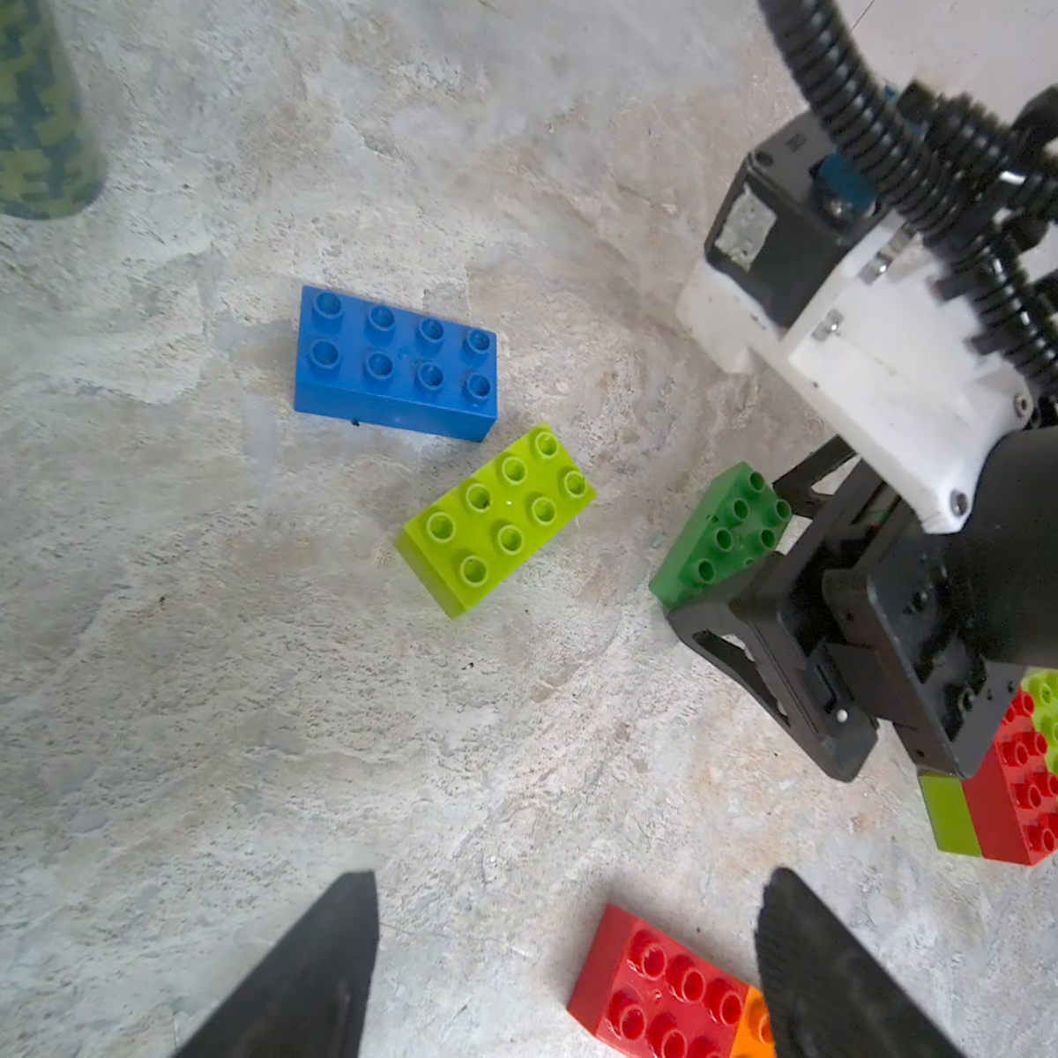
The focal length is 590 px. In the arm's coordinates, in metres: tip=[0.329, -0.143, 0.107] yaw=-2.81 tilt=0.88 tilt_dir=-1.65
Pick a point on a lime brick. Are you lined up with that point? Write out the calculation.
Lime brick: at (501, 516)
Where the gripper would land, going straight down: (432, 830)
Error right in the picture ≈ 0.011 m
Error up in the picture ≈ 0.088 m
Picture right, in the arm's axes = (cos(yaw), sin(yaw)) = (cos(-2.81), sin(-2.81)) = (-0.946, -0.326)
Picture up, in the arm's axes = (-sin(yaw), cos(yaw)) = (0.326, -0.946)
Move = error right × picture right + error up × picture up = 0.011 × (-0.946, -0.326) + 0.088 × (0.326, -0.946) = (0.018, -0.087) m
New position = tip + move = (0.329, -0.143) + (0.018, -0.087) = (0.347, -0.230) m
Length of the move = √(0.018² + (-0.087)²) = 0.089 m
Lined up (within 0.02 m)? 0.089 ≥ 0.02, so no
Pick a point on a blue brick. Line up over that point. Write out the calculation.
Blue brick: at (401, 368)
Where the gripper would land, going straight down: (432, 830)
Error right in the picture ≈ -0.023 m
Error up in the picture ≈ 0.130 m
Picture right, in the arm's axes = (cos(yaw), sin(yaw)) = (cos(-2.81), sin(-2.81)) = (-0.946, -0.326)
Picture up, in the arm's axes = (-sin(yaw), cos(yaw)) = (0.326, -0.946)
Move = error right × picture right + error up × picture up = -0.023 × (-0.946, -0.326) + 0.130 × (0.326, -0.946) = (0.064, -0.115) m
New position = tip + move = (0.329, -0.143) + (0.064, -0.115) = (0.393, -0.258) m
Length of the move = √(0.064² + (-0.115)²) = 0.132 m
Lined up already (within 0.02 m)? 0.132 ≥ 0.02, so no
